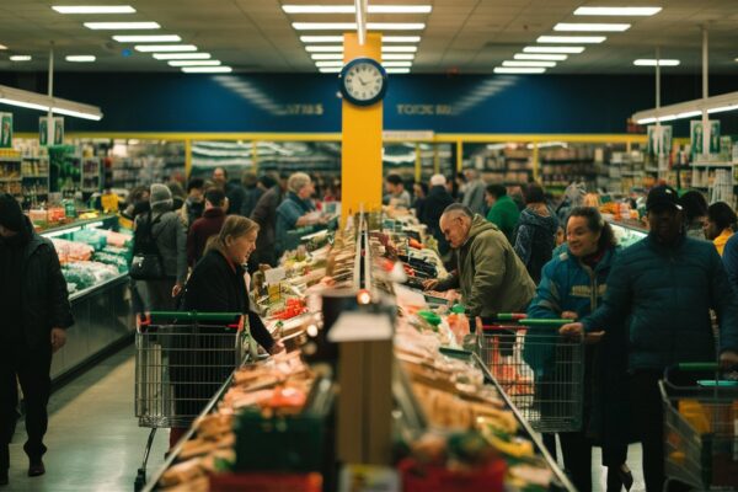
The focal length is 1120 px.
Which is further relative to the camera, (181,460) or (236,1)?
(236,1)

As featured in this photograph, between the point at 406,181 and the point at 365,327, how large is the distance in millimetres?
19433

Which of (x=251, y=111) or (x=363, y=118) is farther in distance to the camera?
(x=251, y=111)

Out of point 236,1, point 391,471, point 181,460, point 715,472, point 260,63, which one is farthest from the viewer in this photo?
point 260,63

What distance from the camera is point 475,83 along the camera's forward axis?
73.2 ft

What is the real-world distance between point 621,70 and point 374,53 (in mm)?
9319

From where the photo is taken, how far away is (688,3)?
1240 centimetres

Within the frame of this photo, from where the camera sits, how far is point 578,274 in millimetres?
5535

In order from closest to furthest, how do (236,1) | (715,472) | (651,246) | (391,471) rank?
(391,471) → (715,472) → (651,246) → (236,1)

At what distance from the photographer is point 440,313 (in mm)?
6309

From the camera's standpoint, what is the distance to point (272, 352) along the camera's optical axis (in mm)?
5418

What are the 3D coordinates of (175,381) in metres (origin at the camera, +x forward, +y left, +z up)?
(5.61, 0.97, -0.68)

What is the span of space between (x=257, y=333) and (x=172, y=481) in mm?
2970

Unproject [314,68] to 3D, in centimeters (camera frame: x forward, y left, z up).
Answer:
(2105, 103, 335)

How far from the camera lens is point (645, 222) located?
11945 millimetres

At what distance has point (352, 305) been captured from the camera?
2996 mm

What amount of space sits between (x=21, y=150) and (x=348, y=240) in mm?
10536

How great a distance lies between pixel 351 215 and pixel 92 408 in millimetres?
4369

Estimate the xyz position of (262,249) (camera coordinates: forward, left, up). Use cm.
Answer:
(1272, 121, -3)

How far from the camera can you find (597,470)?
21.7 feet

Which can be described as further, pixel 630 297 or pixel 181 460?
pixel 630 297

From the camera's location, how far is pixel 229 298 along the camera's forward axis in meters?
5.93

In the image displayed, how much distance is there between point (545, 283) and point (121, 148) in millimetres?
17342
